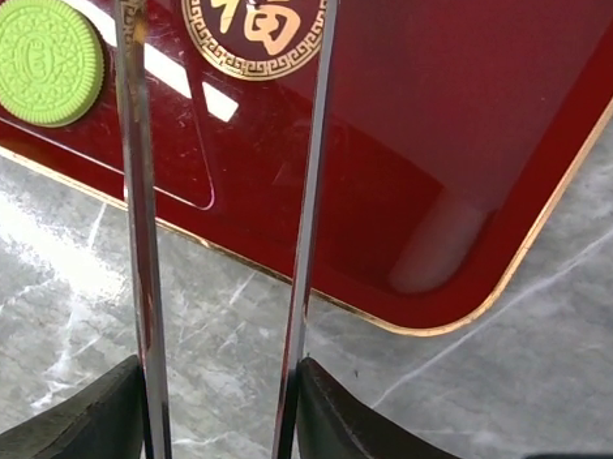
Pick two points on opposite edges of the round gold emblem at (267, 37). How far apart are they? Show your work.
Actual size ≈ 4.5 cm
Edges: (192, 37), (320, 37)
Size in the image = 320 − 192 = 128 px
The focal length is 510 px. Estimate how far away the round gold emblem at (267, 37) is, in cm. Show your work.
Distance from the camera = focal length × actual size / size in the image = 510 × 4.5 / 128 = 17.9 cm
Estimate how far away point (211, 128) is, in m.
0.19
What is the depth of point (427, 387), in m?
0.21
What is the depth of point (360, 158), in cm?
18.7
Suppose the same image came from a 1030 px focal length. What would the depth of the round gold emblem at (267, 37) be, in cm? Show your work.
Distance from the camera = focal length × actual size / size in the image = 1030 × 4.5 / 128 = 36.2 cm
